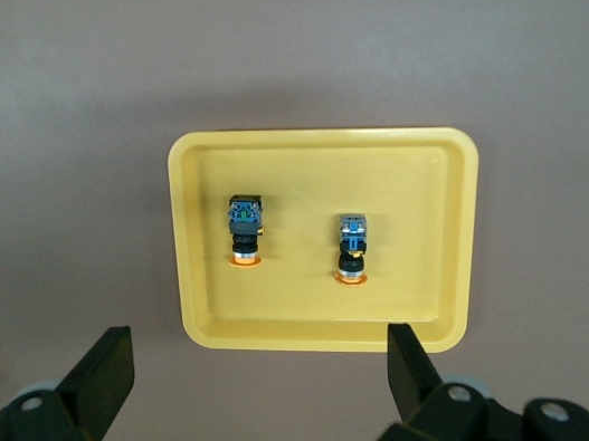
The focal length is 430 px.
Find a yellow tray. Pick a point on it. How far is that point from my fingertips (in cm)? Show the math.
Where the fingertips would meet: at (260, 332), depth ≈ 16.4 cm
Yellow tray: at (406, 178), depth ≈ 48.6 cm
Ahead = object depth − fingertip depth = 48.6 − 16.4 = 32.2 cm
Right of the fingertips ≈ 14.3 cm
Down from the fingertips ≈ -5.6 cm
Distance = √(ahead² + right² + down²) = √(32.2² + 14.3² + (-5.6)²) = 35.7 cm
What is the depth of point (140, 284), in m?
0.543
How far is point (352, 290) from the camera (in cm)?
52.2
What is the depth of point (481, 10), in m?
0.439
